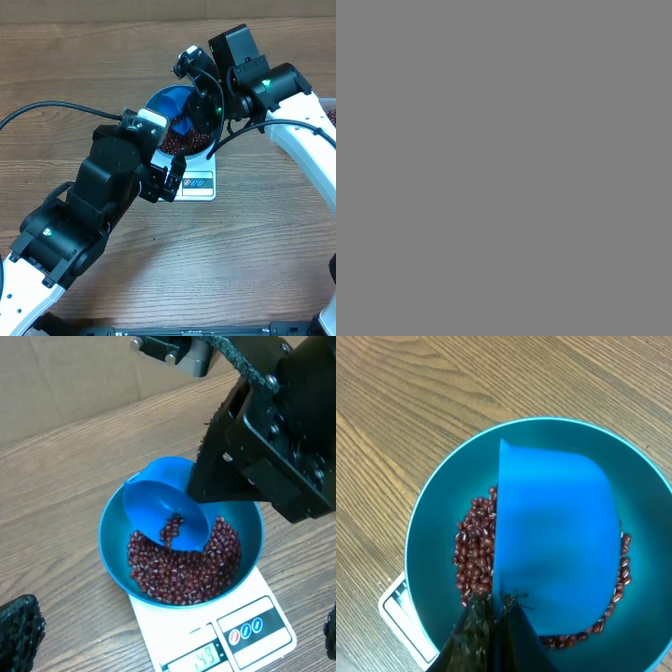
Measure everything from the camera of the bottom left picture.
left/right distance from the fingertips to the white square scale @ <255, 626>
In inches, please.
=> Should be 2.8 inches right.
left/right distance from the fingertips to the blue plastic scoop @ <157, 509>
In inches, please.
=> Should be 1.3 inches left.
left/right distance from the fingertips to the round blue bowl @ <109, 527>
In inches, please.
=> Should be 3.4 inches left.
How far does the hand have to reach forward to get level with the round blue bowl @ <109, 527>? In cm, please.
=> About 21.2 centimetres, forward only.
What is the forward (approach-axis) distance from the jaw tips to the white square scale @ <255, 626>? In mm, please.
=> Roughly 172 millimetres ahead of the tips.
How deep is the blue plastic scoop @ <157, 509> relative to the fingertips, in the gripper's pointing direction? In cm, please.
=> Roughly 19.3 centimetres.
